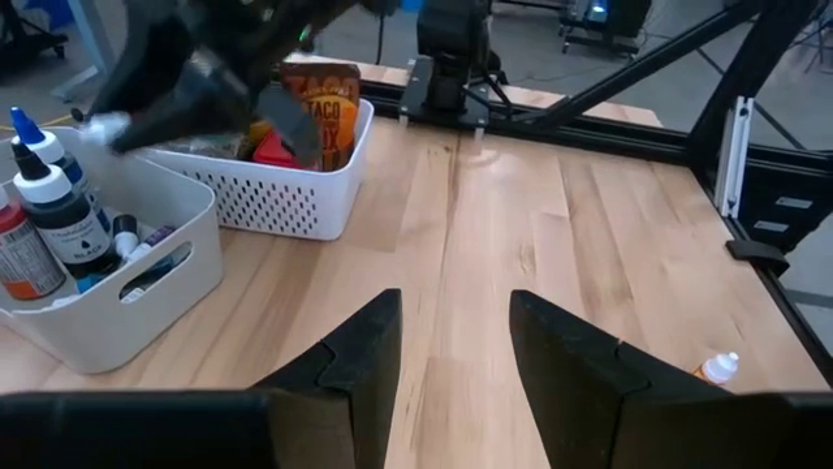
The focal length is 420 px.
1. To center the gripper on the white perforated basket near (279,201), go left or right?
Left
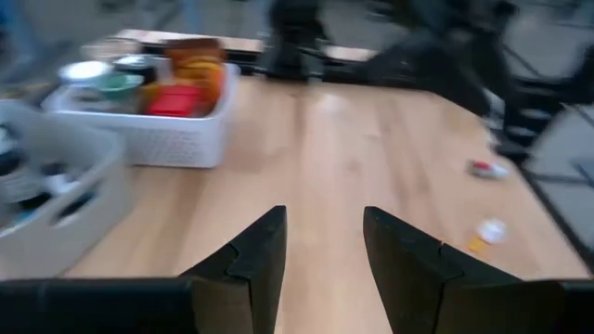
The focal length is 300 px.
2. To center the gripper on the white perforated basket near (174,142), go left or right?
Left
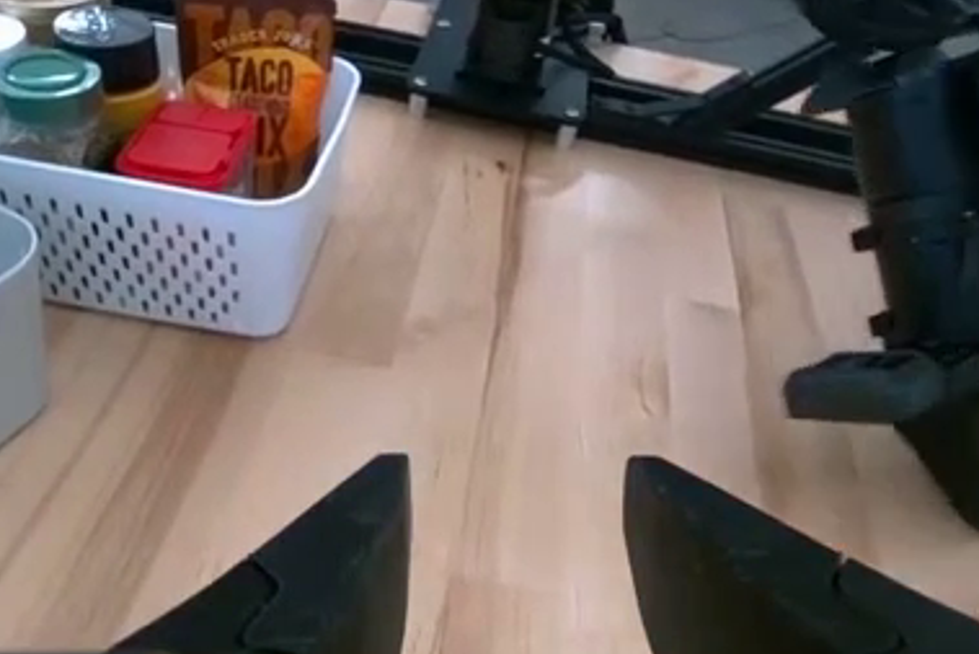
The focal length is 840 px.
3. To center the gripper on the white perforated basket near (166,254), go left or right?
Left
